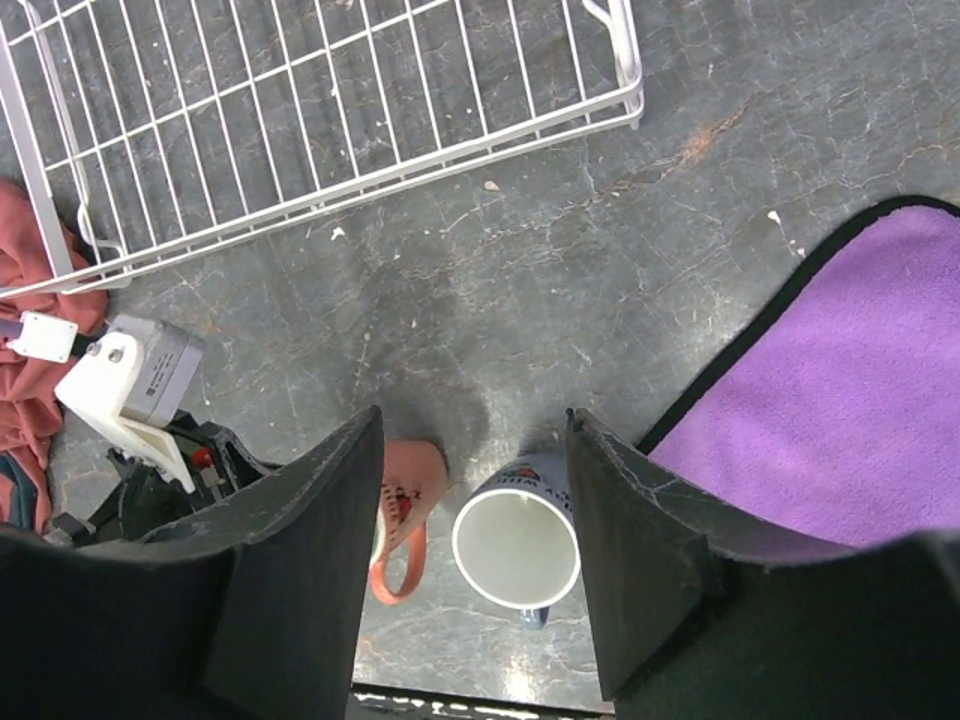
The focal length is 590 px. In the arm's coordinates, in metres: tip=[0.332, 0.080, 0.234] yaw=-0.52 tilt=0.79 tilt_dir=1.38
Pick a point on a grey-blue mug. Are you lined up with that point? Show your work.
Grey-blue mug: pixel (518, 540)
Where the gripper would land if lowered vertically: (588, 336)
Gap right in the image ≈ -0.027 m
Gap up in the image ≈ -0.106 m
Image right, in the arm's axes = (cos(yaw), sin(yaw)) = (cos(-0.52), sin(-0.52)) = (0.868, -0.497)
Image up, in the arm's axes = (-sin(yaw), cos(yaw)) = (0.497, 0.868)
Move = gap right · image right + gap up · image up = -0.027 · (0.868, -0.497) + (-0.106) · (0.497, 0.868) = (-0.076, -0.079) m
Goal = tip + move = (0.332, 0.080) + (-0.076, -0.079) = (0.256, 0.001) m
Distance to move = √((-0.076)² + (-0.079)²) = 0.110 m
Lined up (within 0.02 m)? 0.110 ≥ 0.02, so no
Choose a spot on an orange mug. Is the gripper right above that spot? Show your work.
Orange mug: pixel (414, 480)
Where the gripper would land if lowered vertically: (588, 336)
Gap right in the image ≈ -0.095 m
Gap up in the image ≈ -0.086 m
Image right, in the arm's axes = (cos(yaw), sin(yaw)) = (cos(-0.52), sin(-0.52)) = (0.868, -0.497)
Image up, in the arm's axes = (-sin(yaw), cos(yaw)) = (0.497, 0.868)
Move = gap right · image right + gap up · image up = -0.095 · (0.868, -0.497) + (-0.086) · (0.497, 0.868) = (-0.125, -0.027) m
Goal = tip + move = (0.332, 0.080) + (-0.125, -0.027) = (0.207, 0.053) m
Distance to move = √((-0.125)² + (-0.027)²) = 0.128 m
Lined up (within 0.02 m)? 0.128 ≥ 0.02, so no
